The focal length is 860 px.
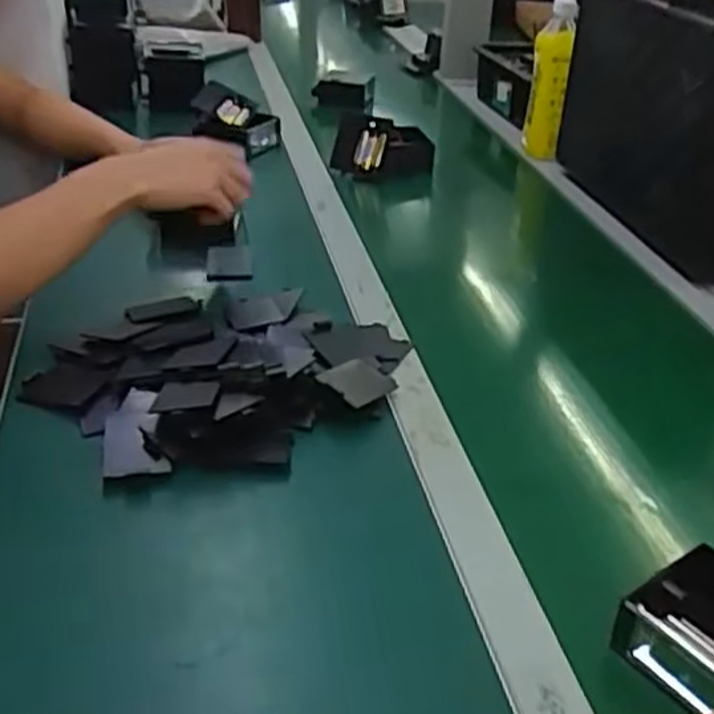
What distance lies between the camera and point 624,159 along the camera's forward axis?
3.440 feet

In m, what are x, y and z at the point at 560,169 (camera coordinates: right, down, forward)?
(0.288, -0.266, 1.199)

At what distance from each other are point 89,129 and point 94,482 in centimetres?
69.7

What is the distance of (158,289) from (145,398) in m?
0.30

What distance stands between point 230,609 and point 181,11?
1524 millimetres

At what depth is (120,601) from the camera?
1.728 feet

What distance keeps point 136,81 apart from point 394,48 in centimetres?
96.0

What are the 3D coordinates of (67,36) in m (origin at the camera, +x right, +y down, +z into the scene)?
(-0.456, -0.506, 1.373)

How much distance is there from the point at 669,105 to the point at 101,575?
2.530ft

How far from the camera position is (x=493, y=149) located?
4.794 feet

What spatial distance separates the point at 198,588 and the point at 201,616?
1.9cm

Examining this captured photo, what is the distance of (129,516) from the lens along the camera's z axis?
591mm

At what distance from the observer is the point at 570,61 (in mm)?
1181

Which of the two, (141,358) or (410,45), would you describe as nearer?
(141,358)

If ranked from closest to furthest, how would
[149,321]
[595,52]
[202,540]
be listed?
[202,540] → [149,321] → [595,52]

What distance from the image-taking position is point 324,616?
51.1 centimetres

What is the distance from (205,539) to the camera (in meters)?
0.56

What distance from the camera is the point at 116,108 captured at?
140.9cm

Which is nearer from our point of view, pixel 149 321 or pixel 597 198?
pixel 149 321

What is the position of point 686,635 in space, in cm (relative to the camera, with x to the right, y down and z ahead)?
(18.8, 15.8, 48.8)

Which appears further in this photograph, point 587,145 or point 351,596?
point 587,145

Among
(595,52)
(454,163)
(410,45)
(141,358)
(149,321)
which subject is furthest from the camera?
(410,45)

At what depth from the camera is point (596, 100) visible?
1108mm
